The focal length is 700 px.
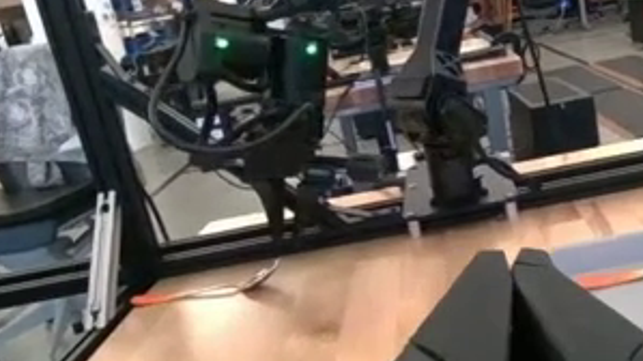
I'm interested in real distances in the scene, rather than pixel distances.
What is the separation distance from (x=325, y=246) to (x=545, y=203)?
9.98 inches

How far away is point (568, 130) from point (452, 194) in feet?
5.728

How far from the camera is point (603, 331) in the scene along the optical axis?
2.81 inches

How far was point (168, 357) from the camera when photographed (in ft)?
2.033

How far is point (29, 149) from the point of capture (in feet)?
8.619

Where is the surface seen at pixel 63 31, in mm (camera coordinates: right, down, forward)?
(-262, -157, 782)

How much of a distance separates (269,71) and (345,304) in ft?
0.734

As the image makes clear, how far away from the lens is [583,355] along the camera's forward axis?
0.067m

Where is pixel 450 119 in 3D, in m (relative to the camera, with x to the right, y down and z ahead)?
(0.142, -0.067, 0.738)

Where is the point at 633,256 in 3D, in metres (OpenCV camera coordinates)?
(0.261, 0.064, 0.545)

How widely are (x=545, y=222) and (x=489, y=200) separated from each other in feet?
0.241

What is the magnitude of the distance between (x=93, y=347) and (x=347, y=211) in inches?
11.67

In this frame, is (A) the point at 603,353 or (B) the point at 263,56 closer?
(A) the point at 603,353

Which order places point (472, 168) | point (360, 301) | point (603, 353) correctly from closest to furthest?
point (603, 353) → point (360, 301) → point (472, 168)

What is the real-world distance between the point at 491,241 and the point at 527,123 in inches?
72.29

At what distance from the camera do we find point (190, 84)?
66.4 cm

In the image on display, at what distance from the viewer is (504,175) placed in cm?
78.9

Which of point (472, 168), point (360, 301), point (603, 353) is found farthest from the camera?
point (472, 168)

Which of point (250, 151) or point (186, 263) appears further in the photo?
point (186, 263)

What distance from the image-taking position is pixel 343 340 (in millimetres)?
563

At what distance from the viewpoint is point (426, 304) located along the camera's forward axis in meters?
0.586

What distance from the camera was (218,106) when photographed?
685 mm

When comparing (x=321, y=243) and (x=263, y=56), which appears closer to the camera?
(x=263, y=56)
